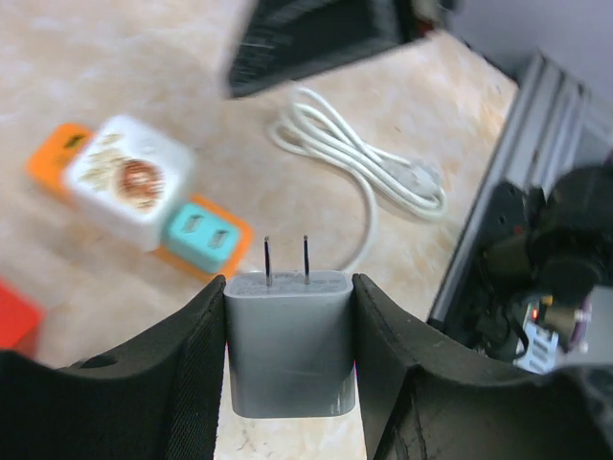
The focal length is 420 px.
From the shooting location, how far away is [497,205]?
427 millimetres

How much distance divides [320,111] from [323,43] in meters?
0.245

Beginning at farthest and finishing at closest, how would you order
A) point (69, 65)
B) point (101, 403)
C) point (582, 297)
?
point (69, 65) > point (582, 297) > point (101, 403)

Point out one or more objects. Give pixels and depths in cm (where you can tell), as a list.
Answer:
- white cube adapter (129, 180): 22.8 cm
- grey two-prong plug (290, 345): 12.8 cm
- orange power strip (243, 237)

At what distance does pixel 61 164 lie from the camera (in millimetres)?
277

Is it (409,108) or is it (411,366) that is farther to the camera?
(409,108)

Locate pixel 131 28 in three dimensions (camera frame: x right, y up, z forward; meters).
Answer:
(-0.156, 0.180, 0.361)

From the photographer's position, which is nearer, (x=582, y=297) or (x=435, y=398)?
(x=435, y=398)

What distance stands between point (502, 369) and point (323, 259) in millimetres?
286

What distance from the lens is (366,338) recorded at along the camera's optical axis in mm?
116

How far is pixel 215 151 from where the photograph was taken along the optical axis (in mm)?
351

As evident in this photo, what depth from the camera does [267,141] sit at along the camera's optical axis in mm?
371

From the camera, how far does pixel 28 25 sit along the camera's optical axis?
330 mm

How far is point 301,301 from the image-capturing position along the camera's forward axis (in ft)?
0.406

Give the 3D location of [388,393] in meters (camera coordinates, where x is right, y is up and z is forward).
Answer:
(0.018, -0.037, 0.094)

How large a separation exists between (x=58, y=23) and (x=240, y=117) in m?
0.170

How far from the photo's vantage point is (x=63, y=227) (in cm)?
29.4

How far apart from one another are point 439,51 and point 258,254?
33.1 centimetres
